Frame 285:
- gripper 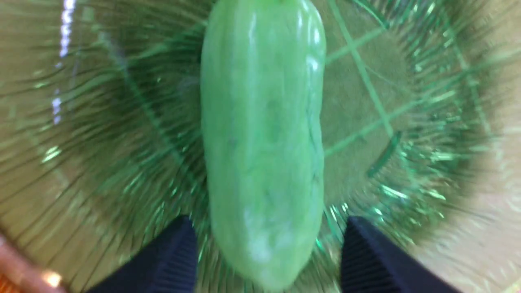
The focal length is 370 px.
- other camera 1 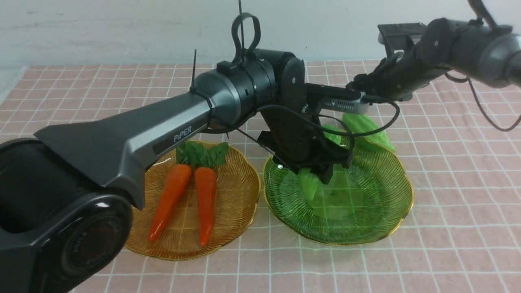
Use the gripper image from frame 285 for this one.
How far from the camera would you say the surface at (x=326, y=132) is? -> 0.179 metres
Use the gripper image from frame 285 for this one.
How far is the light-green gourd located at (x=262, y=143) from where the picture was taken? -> 0.123 metres
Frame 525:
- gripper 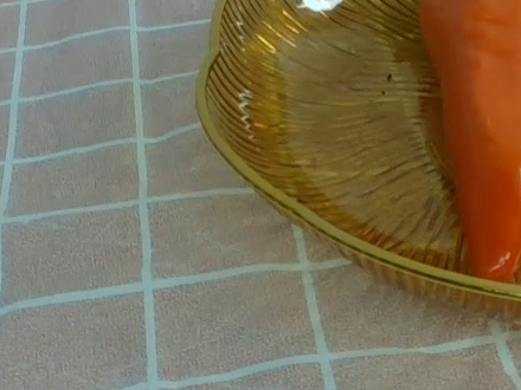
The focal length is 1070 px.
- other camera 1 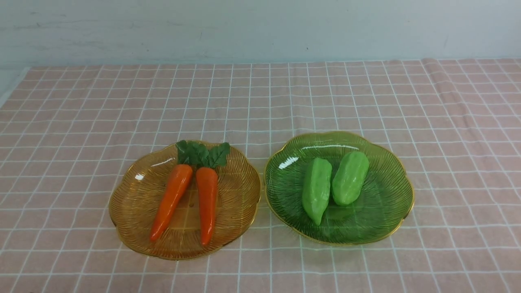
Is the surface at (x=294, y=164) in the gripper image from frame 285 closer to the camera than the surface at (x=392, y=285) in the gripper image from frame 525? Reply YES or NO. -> YES
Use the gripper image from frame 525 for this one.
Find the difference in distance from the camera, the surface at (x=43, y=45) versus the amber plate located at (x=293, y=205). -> 0.152 metres
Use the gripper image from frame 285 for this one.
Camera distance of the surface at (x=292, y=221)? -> 0.131 metres
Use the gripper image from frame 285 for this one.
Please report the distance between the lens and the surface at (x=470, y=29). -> 0.179 metres
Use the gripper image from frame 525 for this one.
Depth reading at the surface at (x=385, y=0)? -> 0.410 metres
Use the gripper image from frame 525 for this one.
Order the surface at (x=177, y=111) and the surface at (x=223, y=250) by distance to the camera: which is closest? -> The surface at (x=223, y=250)
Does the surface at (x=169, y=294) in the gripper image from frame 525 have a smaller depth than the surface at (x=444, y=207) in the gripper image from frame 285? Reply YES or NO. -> NO
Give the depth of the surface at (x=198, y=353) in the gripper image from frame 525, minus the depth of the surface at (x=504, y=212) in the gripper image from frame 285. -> 0.101 metres
